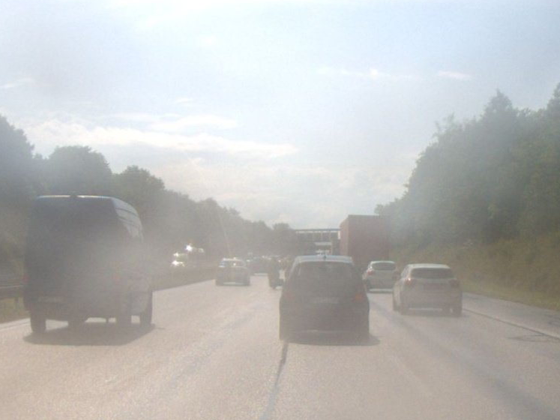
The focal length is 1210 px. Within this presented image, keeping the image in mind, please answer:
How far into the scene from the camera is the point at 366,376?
15.8 metres

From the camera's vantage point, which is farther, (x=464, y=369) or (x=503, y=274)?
(x=503, y=274)

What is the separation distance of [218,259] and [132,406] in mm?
56746

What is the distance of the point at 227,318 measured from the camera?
3077 cm

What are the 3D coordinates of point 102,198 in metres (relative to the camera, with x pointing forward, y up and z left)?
(23.20, 0.20, 3.37)

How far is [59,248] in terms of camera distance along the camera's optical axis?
23.0m

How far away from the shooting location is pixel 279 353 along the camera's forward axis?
19.3 metres

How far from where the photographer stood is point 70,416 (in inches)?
461

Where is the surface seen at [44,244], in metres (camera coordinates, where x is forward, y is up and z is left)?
(22.97, -0.62, 4.42)

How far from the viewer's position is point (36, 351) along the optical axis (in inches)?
768

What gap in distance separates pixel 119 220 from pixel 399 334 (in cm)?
609

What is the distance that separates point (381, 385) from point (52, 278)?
1013 cm

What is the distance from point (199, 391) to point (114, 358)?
4.68 meters

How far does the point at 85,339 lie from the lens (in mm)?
22571

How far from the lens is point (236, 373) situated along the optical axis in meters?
15.9

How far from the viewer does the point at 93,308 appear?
22850 mm

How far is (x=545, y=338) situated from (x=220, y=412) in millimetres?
12954

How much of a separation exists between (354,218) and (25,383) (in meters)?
59.6

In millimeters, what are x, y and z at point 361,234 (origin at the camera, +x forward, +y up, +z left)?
(73876, -1435, -4990)
